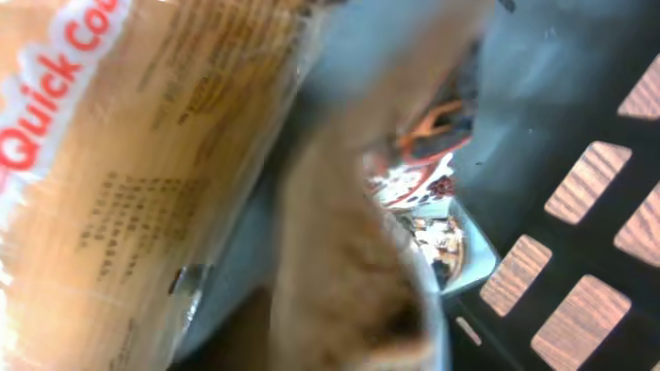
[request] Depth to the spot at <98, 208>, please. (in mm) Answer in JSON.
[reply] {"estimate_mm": 62}
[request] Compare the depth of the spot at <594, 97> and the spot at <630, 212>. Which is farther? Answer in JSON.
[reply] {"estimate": "spot at <594, 97>"}
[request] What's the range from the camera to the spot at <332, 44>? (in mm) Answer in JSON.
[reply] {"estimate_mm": 99}
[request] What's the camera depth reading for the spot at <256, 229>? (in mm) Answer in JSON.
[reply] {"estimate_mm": 116}
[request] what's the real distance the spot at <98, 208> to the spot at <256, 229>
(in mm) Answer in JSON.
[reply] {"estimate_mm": 58}
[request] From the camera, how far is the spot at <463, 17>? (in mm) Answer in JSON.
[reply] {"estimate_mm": 107}
